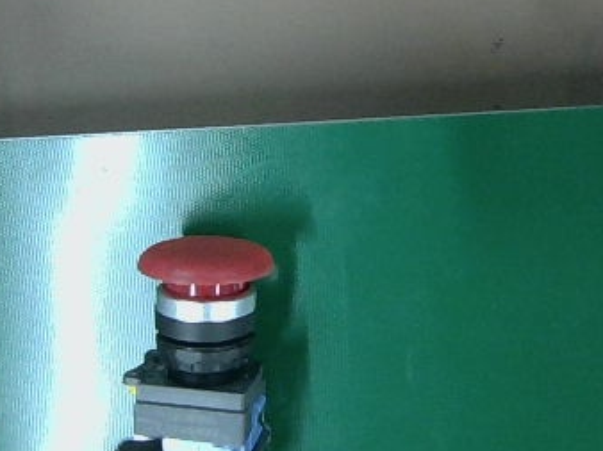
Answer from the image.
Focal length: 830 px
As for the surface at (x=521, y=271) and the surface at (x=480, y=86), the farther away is the surface at (x=480, y=86).
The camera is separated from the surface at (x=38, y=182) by 272 millimeters.
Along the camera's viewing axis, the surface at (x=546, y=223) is 251 millimeters out.
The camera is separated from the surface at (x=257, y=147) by 260 millimeters.
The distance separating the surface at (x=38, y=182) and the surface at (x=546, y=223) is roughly 161 millimeters.
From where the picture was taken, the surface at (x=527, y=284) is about 255 millimeters away.
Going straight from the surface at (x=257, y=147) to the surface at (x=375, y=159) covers 37 millimeters.
